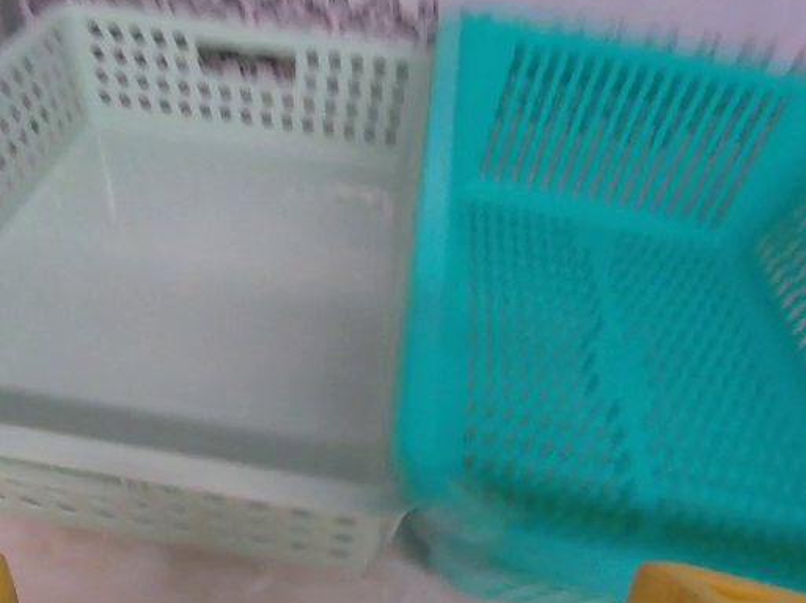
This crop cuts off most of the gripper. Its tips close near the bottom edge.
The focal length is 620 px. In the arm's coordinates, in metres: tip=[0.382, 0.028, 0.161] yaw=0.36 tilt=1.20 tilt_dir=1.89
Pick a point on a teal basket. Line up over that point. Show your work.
Teal basket: at (610, 138)
Spot straight below the gripper: below the picture
Gap right in the picture ≈ 0.192 m
Gap up in the picture ≈ 0.335 m
Picture right, in the arm's axes = (cos(yaw), sin(yaw)) = (cos(0.36), sin(0.36)) = (0.936, 0.352)
Picture up, in the arm's axes = (-sin(yaw), cos(yaw)) = (-0.352, 0.936)
Move = gap right · picture right + gap up · picture up = 0.192 · (0.936, 0.352) + 0.335 · (-0.352, 0.936) = (0.062, 0.381) m
New position = tip + move = (0.382, 0.028) + (0.062, 0.381) = (0.444, 0.409) m
Distance to move = √(0.062² + 0.381²) = 0.386 m
Lined up already (within 0.02 m)? 0.386 ≥ 0.02, so no
